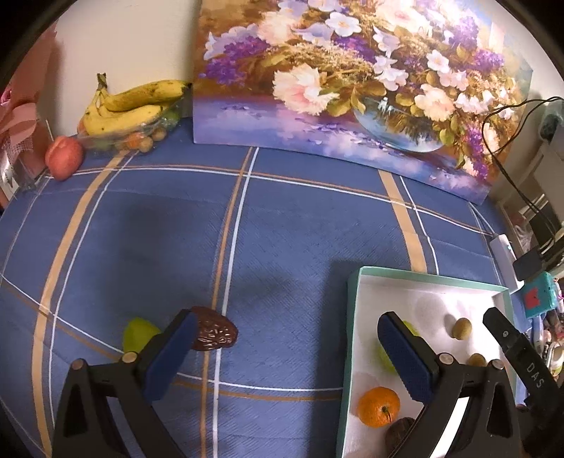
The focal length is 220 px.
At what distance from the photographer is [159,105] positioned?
0.772 ft

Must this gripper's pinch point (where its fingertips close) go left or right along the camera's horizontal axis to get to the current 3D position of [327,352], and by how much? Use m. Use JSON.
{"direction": "right", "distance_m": 0.036}

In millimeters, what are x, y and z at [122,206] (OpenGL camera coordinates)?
(-199, 50, -206)

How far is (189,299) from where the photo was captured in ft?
0.560

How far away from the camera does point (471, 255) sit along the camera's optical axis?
0.830 ft

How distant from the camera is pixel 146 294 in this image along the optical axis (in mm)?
165

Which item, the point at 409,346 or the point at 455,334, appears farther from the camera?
the point at 455,334

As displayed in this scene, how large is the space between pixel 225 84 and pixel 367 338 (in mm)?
339

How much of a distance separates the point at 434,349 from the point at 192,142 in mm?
421

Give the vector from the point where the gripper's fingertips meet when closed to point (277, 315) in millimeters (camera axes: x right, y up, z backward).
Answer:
(-7, -23, -46)

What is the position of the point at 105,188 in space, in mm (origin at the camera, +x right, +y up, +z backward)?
(-250, 82, -215)

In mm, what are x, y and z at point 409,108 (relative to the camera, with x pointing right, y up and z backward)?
(180, 202, -228)

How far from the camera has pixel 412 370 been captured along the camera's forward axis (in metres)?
0.068

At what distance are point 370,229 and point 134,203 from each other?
0.283 metres

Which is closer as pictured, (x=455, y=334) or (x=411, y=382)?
(x=411, y=382)

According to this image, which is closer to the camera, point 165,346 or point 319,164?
point 165,346

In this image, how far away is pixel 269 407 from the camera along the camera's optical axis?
0.448ft

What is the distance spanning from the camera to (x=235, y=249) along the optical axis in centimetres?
20.1

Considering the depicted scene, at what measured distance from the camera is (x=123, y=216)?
20.0 centimetres

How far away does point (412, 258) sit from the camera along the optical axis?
22.1cm

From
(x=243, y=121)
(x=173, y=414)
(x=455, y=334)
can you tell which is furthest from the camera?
(x=243, y=121)

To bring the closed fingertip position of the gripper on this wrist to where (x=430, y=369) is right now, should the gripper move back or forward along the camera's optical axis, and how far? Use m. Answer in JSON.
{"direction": "back", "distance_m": 0.073}

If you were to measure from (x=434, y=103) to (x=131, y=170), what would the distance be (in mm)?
458

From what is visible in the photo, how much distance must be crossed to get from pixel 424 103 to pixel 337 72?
14.0 centimetres

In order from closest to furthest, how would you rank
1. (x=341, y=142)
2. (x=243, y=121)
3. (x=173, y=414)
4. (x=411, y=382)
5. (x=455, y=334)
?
1. (x=411, y=382)
2. (x=173, y=414)
3. (x=455, y=334)
4. (x=243, y=121)
5. (x=341, y=142)

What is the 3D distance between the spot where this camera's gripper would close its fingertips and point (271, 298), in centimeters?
5.5

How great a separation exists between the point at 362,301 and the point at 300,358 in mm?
78
